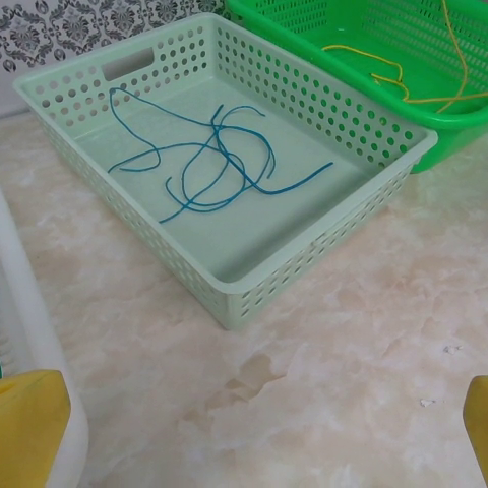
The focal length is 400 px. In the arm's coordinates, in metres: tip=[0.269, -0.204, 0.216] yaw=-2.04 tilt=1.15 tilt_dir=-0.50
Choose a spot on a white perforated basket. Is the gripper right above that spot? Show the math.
White perforated basket: at (29, 322)
Spot straight below the gripper: below the picture
Gap right in the picture ≈ -0.119 m
Gap up in the picture ≈ 0.069 m
Picture right, in the arm's axes = (cos(yaw), sin(yaw)) = (cos(-2.04), sin(-2.04)) = (-0.452, -0.892)
Picture up, in the arm's axes = (-sin(yaw), cos(yaw)) = (0.892, -0.452)
Move = gap right × picture right + gap up × picture up = -0.119 × (-0.452, -0.892) + 0.069 × (0.892, -0.452) = (0.115, 0.075) m
Goal = tip + move = (0.269, -0.204) + (0.115, 0.075) = (0.384, -0.129) m
Distance to move = √(0.115² + 0.075²) = 0.137 m
Lined up (within 0.02 m)? 0.137 ≥ 0.02, so no
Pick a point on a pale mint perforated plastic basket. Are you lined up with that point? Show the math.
Pale mint perforated plastic basket: at (237, 254)
Spot straight below the gripper: below the picture
Gap right in the picture ≈ -0.016 m
Gap up in the picture ≈ 0.196 m
Picture right, in the arm's axes = (cos(yaw), sin(yaw)) = (cos(-2.04), sin(-2.04)) = (-0.452, -0.892)
Picture up, in the arm's axes = (-sin(yaw), cos(yaw)) = (0.892, -0.452)
Move = gap right × picture right + gap up × picture up = -0.016 × (-0.452, -0.892) + 0.196 × (0.892, -0.452) = (0.182, -0.074) m
Goal = tip + move = (0.269, -0.204) + (0.182, -0.074) = (0.451, -0.278) m
Distance to move = √(0.182² + (-0.074)²) = 0.196 m
Lined up (within 0.02 m)? 0.196 ≥ 0.02, so no
